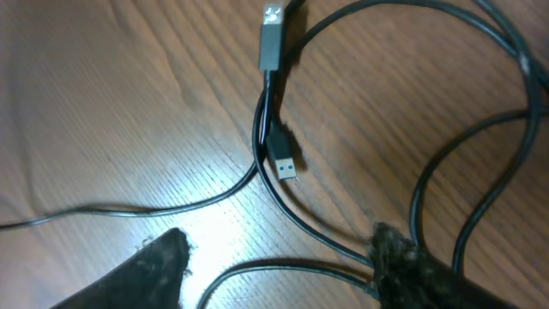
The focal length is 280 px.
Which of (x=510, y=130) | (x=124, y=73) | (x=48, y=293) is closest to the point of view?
(x=510, y=130)

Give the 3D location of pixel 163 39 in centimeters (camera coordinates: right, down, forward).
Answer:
(-8.2, -8.6, 20.9)

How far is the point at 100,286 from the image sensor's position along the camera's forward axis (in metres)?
0.063

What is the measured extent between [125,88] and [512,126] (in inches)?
10.29

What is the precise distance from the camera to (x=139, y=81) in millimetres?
215

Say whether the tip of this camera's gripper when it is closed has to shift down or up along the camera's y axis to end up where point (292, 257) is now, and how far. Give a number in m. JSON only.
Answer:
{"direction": "down", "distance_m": 0.035}

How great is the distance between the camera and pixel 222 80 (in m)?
0.198

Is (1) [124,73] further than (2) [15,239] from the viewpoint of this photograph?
No

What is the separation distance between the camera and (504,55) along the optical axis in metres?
0.156

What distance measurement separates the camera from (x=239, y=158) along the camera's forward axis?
196 mm

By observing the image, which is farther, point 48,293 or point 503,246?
point 48,293

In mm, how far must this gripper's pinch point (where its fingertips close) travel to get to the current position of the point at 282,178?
86

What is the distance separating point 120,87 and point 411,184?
0.223m

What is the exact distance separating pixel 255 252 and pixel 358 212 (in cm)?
7.6

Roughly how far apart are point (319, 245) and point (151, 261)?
12.9 centimetres

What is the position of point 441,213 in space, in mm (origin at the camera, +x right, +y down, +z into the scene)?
(101, 36, 165)

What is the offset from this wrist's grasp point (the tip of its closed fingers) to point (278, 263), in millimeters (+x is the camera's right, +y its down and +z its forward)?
(5, 41, 95)

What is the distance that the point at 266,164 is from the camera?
191 millimetres

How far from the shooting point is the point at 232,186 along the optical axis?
19.7 centimetres

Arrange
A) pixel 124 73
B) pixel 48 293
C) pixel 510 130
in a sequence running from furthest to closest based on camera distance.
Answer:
pixel 48 293, pixel 124 73, pixel 510 130

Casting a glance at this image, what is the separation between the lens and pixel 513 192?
6.13 inches

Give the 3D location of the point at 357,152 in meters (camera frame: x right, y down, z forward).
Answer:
(0.054, -0.001, 0.176)

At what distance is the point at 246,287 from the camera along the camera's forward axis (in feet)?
0.642

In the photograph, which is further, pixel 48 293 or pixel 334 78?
pixel 48 293

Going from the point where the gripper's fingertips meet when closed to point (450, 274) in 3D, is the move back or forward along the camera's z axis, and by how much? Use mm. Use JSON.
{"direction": "back", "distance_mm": 34}

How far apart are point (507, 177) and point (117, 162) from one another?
0.265m

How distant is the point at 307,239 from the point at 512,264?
0.116m
